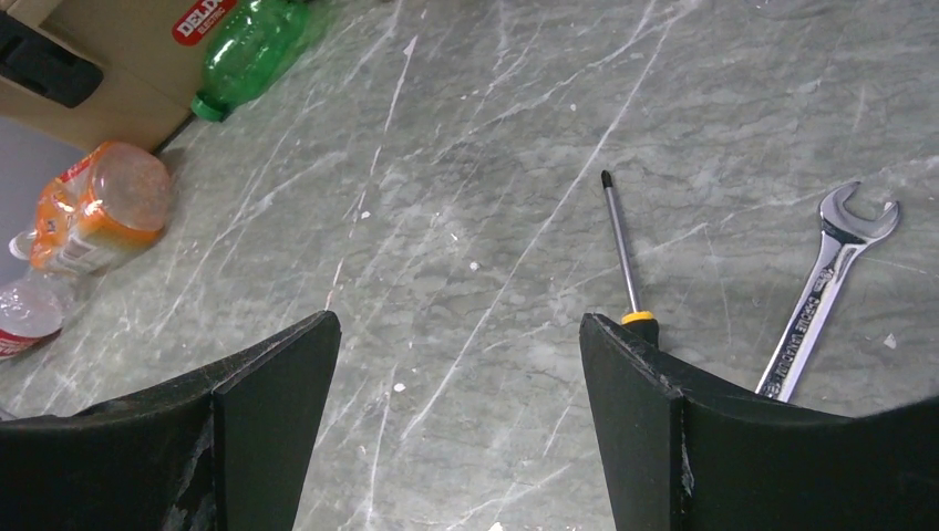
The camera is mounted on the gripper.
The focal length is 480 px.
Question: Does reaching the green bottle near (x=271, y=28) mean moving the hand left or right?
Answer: left

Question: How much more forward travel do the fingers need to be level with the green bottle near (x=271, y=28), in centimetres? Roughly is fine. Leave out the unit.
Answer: 39

